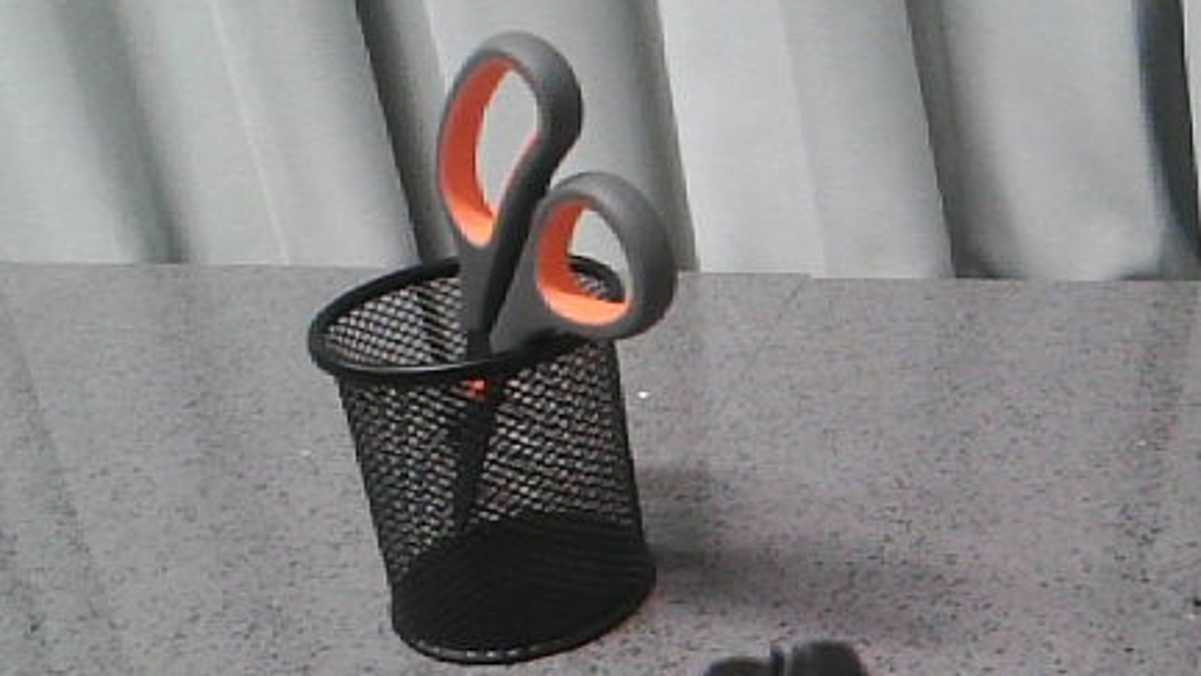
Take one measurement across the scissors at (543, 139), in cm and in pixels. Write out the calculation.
Physical size: about 7.4 cm
Edges: (527, 33), (573, 336)
Size in the image = sqrt((573 - 527)^2 + (336 - 33)^2) = 306 px
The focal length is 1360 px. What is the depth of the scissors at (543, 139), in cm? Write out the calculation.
Distance from the camera = focal length * physical size / size in the image = 1360 * 7.4 / 306 = 32.9 cm
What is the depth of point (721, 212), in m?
0.681
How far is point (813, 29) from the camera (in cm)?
62.0
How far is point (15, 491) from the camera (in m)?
0.521
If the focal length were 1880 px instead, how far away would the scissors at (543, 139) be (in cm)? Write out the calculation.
Distance from the camera = focal length * physical size / size in the image = 1880 * 7.4 / 306 = 45.5 cm
